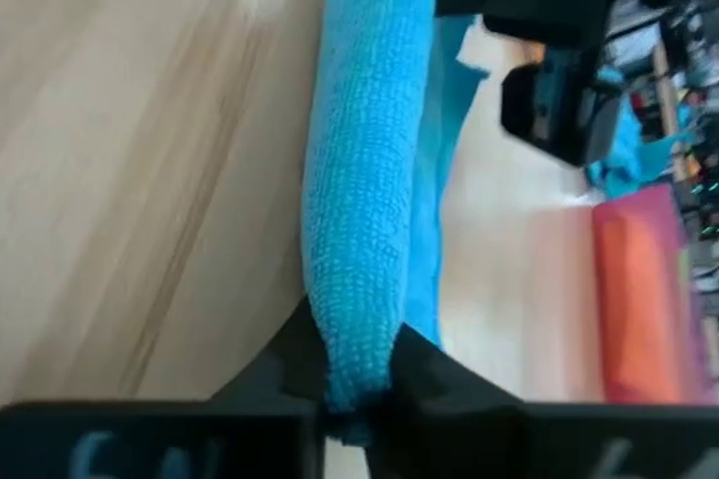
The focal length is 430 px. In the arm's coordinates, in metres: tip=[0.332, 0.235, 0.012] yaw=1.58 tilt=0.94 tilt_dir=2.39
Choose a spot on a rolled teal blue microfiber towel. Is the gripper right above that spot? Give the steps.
Rolled teal blue microfiber towel: pixel (368, 200)
Going straight down, the gripper lands at: (283, 318)
Gap right in the image ~ -0.016 m, after correcting for the viewing angle (in raw pixels, the point is right of the landing spot)
Gap up in the image ~ 0.020 m
Image right, in the arm's axes = (cos(yaw), sin(yaw)) = (cos(1.58), sin(1.58)) = (-0.009, 1.000)
Image up, in the arm's axes = (-sin(yaw), cos(yaw)) = (-1.000, -0.009)
Move = gap right * image right + gap up * image up = -0.016 * (-0.009, 1.000) + 0.020 * (-1.000, -0.009) = (-0.020, -0.016) m
Target = tip + move = (0.332, 0.235) + (-0.020, -0.016) = (0.312, 0.219) m
Distance to move = sqrt((-0.020)**2 + (-0.016)**2) = 0.026 m
Lined up (within 0.02 m)? 0.026 >= 0.02, so no
